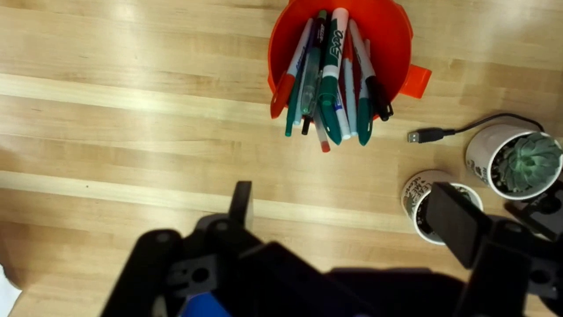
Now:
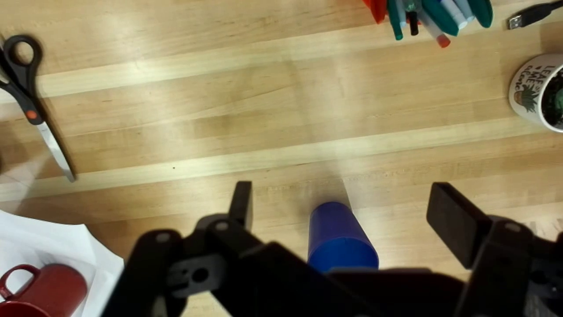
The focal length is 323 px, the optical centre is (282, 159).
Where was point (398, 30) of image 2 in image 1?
[289, 128]
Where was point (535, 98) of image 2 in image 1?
[413, 208]
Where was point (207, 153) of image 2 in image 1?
[122, 181]
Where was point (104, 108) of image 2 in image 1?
[31, 116]
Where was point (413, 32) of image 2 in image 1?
[303, 132]
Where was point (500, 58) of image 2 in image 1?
[399, 163]
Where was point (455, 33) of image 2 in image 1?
[337, 142]
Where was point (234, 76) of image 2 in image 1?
[161, 119]
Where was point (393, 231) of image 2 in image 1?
hidden
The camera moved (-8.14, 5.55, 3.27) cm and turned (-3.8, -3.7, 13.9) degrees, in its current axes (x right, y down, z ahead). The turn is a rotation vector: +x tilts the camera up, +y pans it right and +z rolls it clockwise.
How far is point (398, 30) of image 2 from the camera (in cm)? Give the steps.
In image 1: (289, 128)
Lens distortion: small
Without the rotation = (289, 128) rotated by (3.8, 3.7, -13.9) degrees = (300, 103)
Shift in x = 300 - 398 = -98 px
Pixels from centre = 300 - 282 = 18 px
Depth = (focal length * move right - pixels from centre * move ahead) / shift = (323 * (-8.14) - 18 * 3.27) / (-98) = (-2629.22 - 58.86) / (-98) = -2688.08 / (-98) = 27.4 cm
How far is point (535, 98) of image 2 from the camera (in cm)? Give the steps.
In image 1: (413, 208)
Lens distortion: small
Without the rotation = (413, 208) rotated by (3.8, 3.7, -13.9) degrees = (443, 151)
Shift in x = 443 - 535 = -92 px
Pixels from centre = 443 - 282 = 161 px
Depth = (focal length * move right - pixels from centre * move ahead) / shift = (323 * (-8.14) - 161 * 3.27) / (-92) = (-2629.22 - 526.47) / (-92) = -3155.69 / (-92) = 34.3 cm
